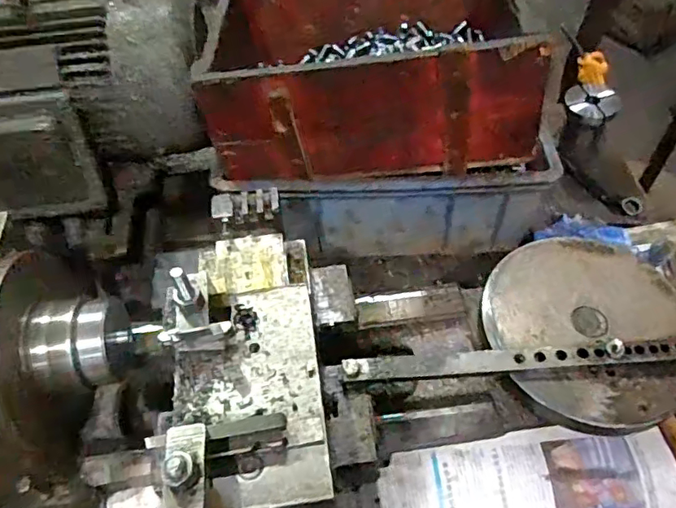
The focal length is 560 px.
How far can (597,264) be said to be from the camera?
1.837 feet

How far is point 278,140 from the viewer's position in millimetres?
627

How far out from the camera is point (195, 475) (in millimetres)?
362

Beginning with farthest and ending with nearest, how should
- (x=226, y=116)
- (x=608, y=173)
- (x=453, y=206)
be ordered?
(x=608, y=173) → (x=453, y=206) → (x=226, y=116)

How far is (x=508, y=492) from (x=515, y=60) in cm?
41.1

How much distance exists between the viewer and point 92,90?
60.2 centimetres

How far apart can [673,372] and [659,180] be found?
4.400 ft

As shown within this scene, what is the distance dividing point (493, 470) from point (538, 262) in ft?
0.68

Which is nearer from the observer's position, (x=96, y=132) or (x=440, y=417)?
(x=440, y=417)

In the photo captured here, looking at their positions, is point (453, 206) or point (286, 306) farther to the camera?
point (453, 206)

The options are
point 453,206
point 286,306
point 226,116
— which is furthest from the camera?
point 453,206

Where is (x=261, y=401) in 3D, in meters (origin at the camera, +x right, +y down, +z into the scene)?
(-0.058, 0.113, 0.431)

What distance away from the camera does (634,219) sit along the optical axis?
0.76 meters

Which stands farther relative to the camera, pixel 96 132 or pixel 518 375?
pixel 96 132

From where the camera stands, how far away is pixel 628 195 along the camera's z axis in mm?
772

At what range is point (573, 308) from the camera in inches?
21.05

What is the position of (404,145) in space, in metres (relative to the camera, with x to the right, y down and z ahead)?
(0.075, -0.122, 0.628)

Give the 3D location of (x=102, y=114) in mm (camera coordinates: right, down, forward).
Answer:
(-268, -159, 633)

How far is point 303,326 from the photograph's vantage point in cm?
46.8

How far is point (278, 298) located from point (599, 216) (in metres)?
0.52

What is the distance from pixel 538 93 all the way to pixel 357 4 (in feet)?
0.98

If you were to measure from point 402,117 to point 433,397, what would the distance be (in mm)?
288

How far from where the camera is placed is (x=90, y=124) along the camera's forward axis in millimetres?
640
